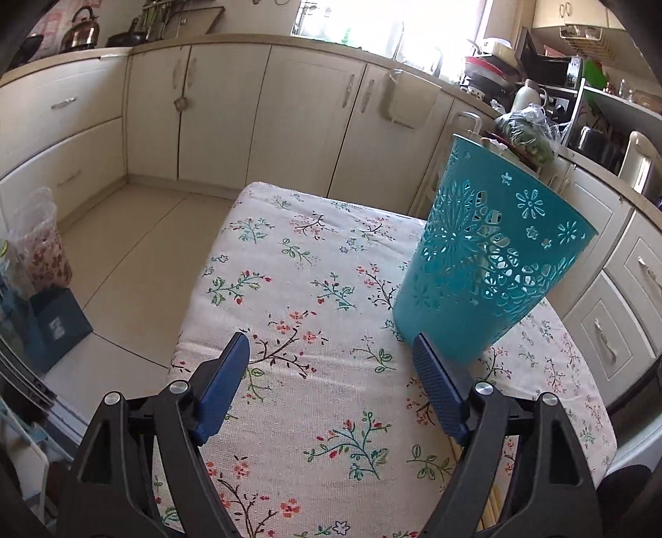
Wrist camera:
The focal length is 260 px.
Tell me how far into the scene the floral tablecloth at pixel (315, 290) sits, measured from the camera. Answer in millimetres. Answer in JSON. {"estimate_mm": 219}
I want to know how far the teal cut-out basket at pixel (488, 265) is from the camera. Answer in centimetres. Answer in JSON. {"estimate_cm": 13}
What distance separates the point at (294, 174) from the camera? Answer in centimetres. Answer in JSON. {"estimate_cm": 103}
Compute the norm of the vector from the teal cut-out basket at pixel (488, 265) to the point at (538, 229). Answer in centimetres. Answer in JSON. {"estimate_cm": 4}
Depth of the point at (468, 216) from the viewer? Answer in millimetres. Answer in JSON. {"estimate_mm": 133}
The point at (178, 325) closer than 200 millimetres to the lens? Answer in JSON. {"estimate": false}
